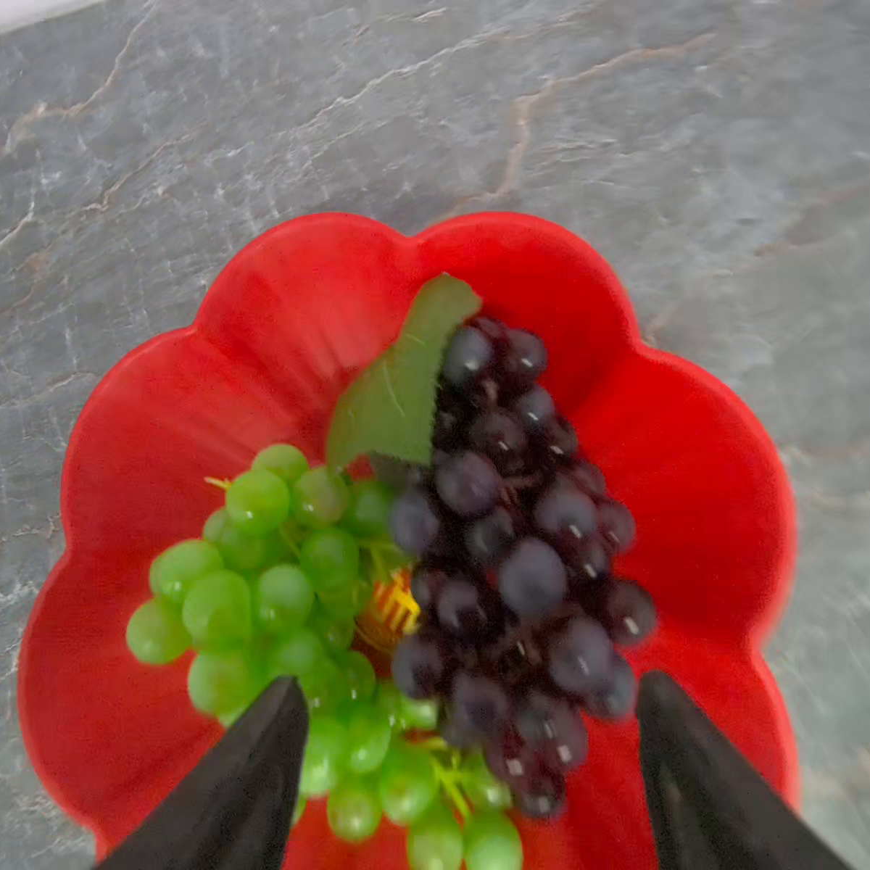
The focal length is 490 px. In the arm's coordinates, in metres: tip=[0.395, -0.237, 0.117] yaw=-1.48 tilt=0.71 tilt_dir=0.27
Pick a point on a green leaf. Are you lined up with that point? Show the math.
Green leaf: pixel (386, 406)
Spot straight below the gripper: (474, 667)
Gap right in the picture ≈ -0.026 m
Gap up in the picture ≈ 0.069 m
Picture right, in the arm's axes = (cos(yaw), sin(yaw)) = (cos(-1.48), sin(-1.48)) = (0.091, -0.996)
Picture up, in the arm's axes = (-sin(yaw), cos(yaw)) = (0.996, 0.091)
Move = gap right × picture right + gap up × picture up = -0.026 × (0.091, -0.996) + 0.069 × (0.996, 0.091) = (0.066, 0.032) m
Target = tip + move = (0.395, -0.237) + (0.066, 0.032) = (0.461, -0.205) m
Distance to move = √(0.066² + 0.032²) = 0.073 m
Lined up (within 0.02 m)? 0.073 ≥ 0.02, so no
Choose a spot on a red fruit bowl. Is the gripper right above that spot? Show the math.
Red fruit bowl: pixel (231, 385)
Spot straight below the gripper: (474, 667)
Gap right in the picture ≈ -0.102 m
Gap up in the picture ≈ 0.091 m
Picture right, in the arm's axes = (cos(yaw), sin(yaw)) = (cos(-1.48), sin(-1.48)) = (0.091, -0.996)
Picture up, in the arm's axes = (-sin(yaw), cos(yaw)) = (0.996, 0.091)
Move = gap right × picture right + gap up × picture up = -0.102 × (0.091, -0.996) + 0.091 × (0.996, 0.091) = (0.081, 0.110) m
Target = tip + move = (0.395, -0.237) + (0.081, 0.110) = (0.476, -0.127) m
Distance to move = √(0.081² + 0.110²) = 0.137 m
Lined up (within 0.02 m)? 0.137 ≥ 0.02, so no
